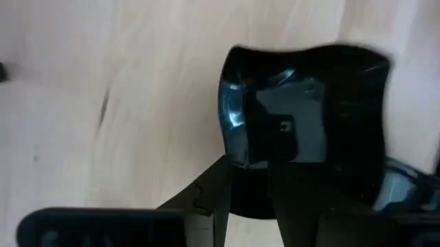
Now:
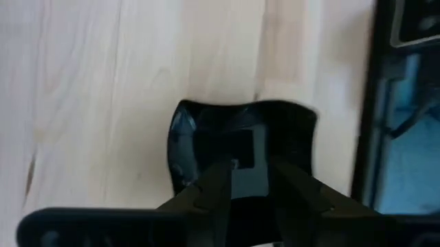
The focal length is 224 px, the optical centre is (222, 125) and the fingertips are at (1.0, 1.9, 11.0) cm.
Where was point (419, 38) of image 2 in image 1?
out of view
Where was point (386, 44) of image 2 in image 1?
out of view
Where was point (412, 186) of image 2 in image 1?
out of view
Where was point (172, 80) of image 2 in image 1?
[249, 21]
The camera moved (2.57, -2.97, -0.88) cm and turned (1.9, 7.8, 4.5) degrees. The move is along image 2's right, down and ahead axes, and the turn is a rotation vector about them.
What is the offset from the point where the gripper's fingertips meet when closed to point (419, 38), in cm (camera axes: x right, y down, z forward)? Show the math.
Same point in image 1: out of view, so can't triangulate
Depth ≈ 14.8 cm
Right of the camera ≈ 13.2 cm
Down from the camera ≈ -5.8 cm
Offset = (right, down, depth) - fingertips = (13.2, -5.8, 14.8) - (1.0, 1.9, 11.0) = (12.2, -7.7, 3.8) cm
Would closing now pinch that exact spot? no
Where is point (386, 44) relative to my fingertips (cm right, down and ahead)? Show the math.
Same point in image 1: out of view, so can't triangulate
Depth ≈ 17.0 cm
Right of the camera ≈ 12.7 cm
Down from the camera ≈ -6.3 cm
Offset = (right, down, depth) - fingertips = (12.7, -6.3, 17.0) - (1.0, 1.9, 11.0) = (11.7, -8.2, 6.0) cm
Would closing now pinch that exact spot? no
